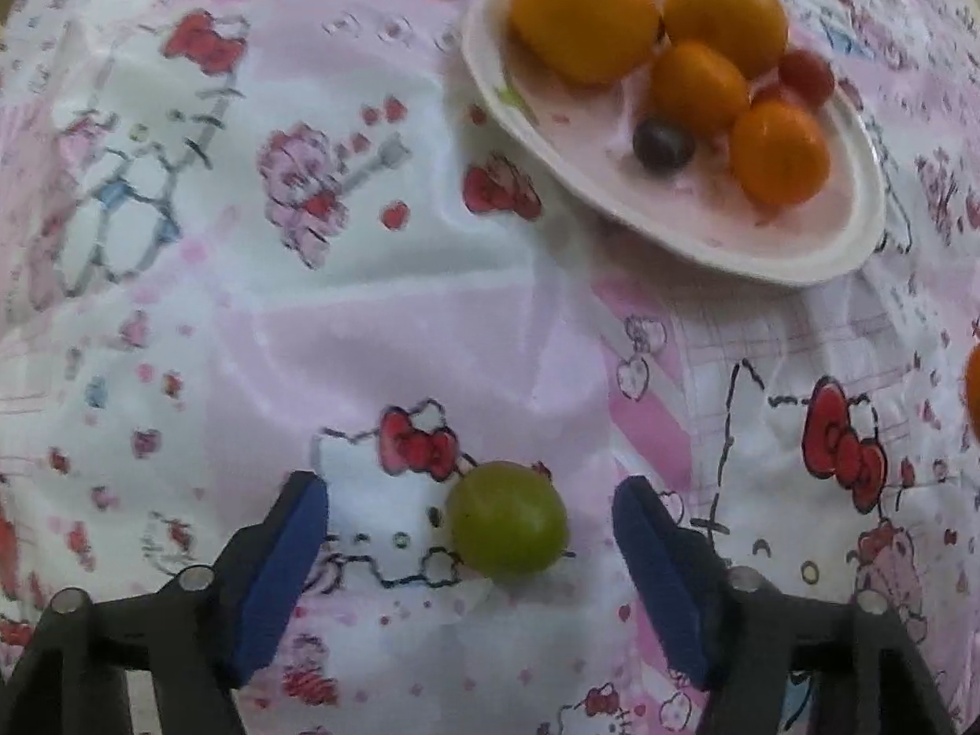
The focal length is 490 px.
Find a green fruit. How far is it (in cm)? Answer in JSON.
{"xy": [507, 518], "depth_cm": 11.4}
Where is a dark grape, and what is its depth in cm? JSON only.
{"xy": [663, 145], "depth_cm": 16.1}
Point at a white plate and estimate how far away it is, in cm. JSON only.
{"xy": [852, 245], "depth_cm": 13.9}
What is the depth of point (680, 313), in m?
0.150
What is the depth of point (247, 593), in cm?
6.8
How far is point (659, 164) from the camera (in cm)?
16.4
